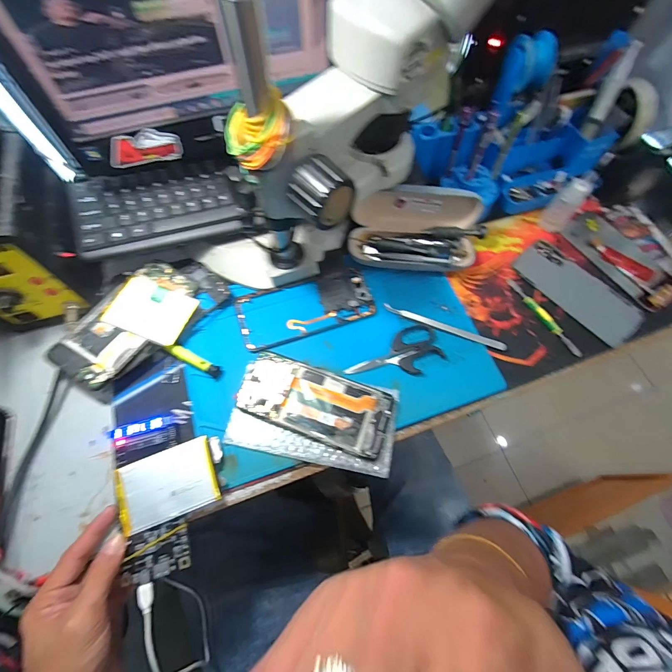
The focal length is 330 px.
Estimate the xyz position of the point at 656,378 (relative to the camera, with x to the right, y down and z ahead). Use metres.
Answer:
(1.082, 0.143, 1.113)

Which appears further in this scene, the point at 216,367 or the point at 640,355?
the point at 640,355

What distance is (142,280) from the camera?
0.393 metres

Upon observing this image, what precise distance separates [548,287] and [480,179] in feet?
0.548

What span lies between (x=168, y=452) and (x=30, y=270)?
226mm

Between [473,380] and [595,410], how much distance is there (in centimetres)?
134.3

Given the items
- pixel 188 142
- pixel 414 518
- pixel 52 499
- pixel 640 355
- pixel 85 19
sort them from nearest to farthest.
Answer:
pixel 85 19 → pixel 52 499 → pixel 188 142 → pixel 414 518 → pixel 640 355

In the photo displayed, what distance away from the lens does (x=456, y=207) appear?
16.44 inches

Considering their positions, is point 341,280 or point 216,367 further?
point 341,280

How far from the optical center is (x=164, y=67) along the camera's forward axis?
1.026 feet

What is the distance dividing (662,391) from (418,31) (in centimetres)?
142.1

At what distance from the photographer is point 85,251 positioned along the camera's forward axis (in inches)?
14.94

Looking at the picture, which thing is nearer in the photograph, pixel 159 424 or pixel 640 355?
pixel 159 424

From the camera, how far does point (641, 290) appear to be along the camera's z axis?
16.73 inches

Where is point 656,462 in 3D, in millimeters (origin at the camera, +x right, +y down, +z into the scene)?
(1186, 466, 1219)

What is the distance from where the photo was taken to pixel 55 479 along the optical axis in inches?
13.07

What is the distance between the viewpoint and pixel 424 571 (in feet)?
0.356

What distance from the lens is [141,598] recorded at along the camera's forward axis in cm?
28.9

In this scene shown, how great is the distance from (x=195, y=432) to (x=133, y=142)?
31.5 centimetres

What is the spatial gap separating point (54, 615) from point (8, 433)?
0.183 metres

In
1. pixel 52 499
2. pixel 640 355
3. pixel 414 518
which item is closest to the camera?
pixel 52 499

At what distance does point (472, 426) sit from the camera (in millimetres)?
1045

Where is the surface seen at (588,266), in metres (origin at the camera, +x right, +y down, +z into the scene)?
(0.336, -0.093, 0.438)
